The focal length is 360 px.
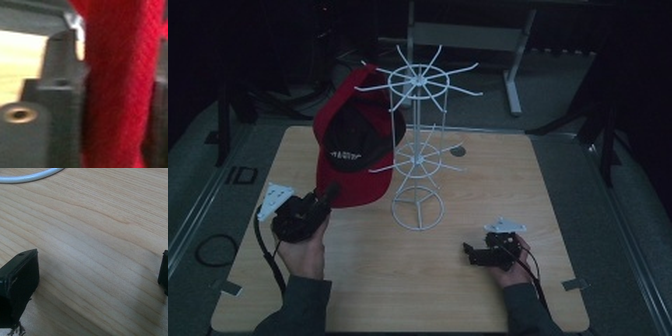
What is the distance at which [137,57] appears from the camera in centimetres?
7.6

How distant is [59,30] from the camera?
1.944 metres

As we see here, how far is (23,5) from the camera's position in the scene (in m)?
2.027

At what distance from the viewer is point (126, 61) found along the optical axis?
0.258 ft

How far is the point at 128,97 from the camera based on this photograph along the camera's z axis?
0.080 metres

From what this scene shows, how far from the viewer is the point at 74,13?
215.7cm

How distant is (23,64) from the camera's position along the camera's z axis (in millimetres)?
473
